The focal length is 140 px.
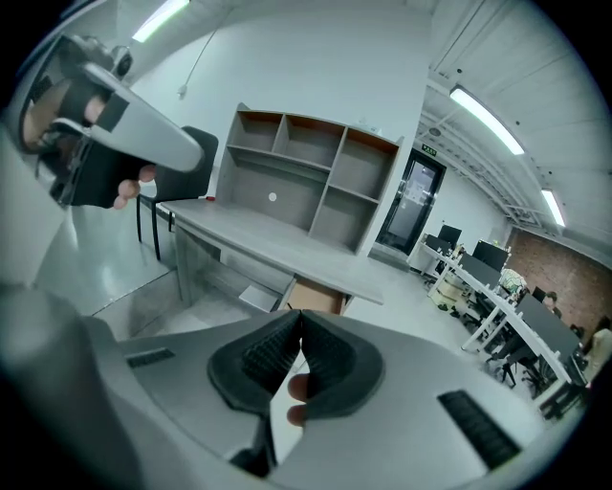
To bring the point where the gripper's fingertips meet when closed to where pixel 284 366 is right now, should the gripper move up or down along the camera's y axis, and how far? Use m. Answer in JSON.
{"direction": "down", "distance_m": 0.040}

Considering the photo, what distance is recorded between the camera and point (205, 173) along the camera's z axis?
2.601ft

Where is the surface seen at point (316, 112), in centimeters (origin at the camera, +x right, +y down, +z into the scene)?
(7.1, -70.5, 62.6)

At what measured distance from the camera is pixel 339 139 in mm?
657

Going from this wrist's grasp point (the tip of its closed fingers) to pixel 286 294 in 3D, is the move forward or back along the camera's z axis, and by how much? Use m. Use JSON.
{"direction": "forward", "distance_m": 0.338}

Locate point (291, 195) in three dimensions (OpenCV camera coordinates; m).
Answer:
(-0.075, -0.270, 0.815)

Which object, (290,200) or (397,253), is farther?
(397,253)

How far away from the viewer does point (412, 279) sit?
100.90 inches

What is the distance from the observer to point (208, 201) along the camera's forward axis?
0.757 meters

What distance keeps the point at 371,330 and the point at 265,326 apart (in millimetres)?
61

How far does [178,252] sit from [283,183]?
70.5 cm

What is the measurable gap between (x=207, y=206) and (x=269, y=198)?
1.179ft

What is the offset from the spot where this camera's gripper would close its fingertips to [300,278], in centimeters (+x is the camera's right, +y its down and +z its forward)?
(-0.6, 9.5, 45.7)

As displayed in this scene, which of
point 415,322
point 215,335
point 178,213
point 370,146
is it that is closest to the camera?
point 215,335

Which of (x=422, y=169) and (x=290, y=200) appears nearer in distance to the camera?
(x=290, y=200)

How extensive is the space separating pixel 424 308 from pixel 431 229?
2.019 metres

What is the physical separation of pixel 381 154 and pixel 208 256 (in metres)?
1.213

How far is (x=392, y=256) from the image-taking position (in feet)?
10.270

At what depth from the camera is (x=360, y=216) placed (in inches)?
29.54

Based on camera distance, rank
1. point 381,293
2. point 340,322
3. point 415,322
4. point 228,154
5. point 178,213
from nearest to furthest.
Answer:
point 340,322
point 381,293
point 178,213
point 228,154
point 415,322

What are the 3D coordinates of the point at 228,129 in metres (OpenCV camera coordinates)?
(-0.520, -0.768, 0.769)

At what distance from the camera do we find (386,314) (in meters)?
1.412

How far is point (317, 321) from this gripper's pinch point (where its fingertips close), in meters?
0.023

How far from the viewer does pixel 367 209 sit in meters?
0.730

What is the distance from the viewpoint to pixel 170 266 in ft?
2.340

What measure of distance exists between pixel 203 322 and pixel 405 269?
12.159ft

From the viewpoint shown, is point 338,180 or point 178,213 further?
point 338,180
